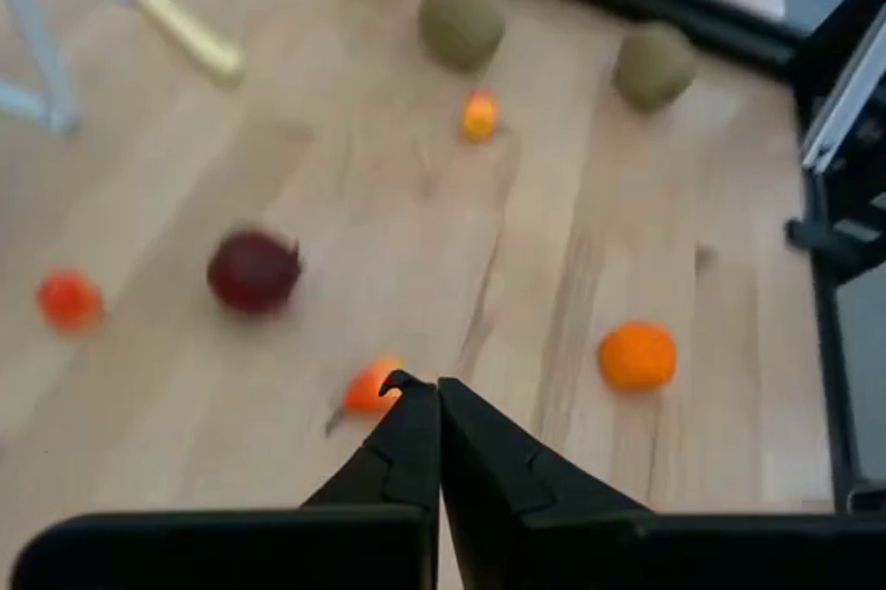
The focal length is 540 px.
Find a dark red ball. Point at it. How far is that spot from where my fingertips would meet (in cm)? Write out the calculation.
Where the fingertips would meet: pixel (432, 396), depth ≈ 11.0 cm
Dark red ball: pixel (255, 265), depth ≈ 26.4 cm
Ahead = object depth - fingertip depth = 26.4 - 11.0 = 15.4 cm
Right of the fingertips ≈ -7.3 cm
Down from the fingertips ≈ -3.8 cm
Distance = √(ahead² + right² + down²) = √(15.4² + (-7.3)² + (-3.8)²) = 17.5 cm
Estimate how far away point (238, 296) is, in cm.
26.3
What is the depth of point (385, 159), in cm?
36.9
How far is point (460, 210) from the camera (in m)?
0.36
